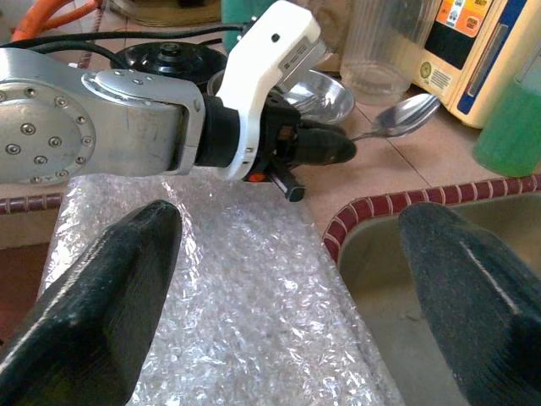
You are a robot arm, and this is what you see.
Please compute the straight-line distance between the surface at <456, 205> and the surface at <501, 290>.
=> 0.298 metres
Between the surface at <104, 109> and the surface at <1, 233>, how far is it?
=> 0.360 metres
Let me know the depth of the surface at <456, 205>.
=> 0.324 metres
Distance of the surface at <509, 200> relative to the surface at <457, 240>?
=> 0.337 metres
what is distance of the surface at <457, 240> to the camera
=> 0.073 metres
